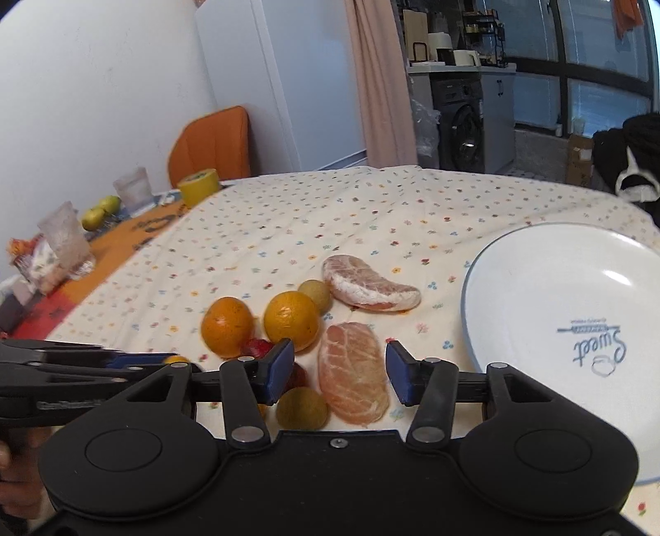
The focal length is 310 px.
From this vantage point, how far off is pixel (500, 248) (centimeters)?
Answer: 19.5 cm.
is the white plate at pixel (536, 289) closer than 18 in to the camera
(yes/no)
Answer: Yes.
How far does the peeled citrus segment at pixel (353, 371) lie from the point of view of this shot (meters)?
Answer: 0.164 m.
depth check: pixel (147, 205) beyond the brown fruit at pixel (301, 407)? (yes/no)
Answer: Yes.
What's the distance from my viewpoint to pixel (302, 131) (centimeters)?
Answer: 94.5 cm.
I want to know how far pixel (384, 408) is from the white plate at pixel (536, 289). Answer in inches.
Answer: 5.4 in.
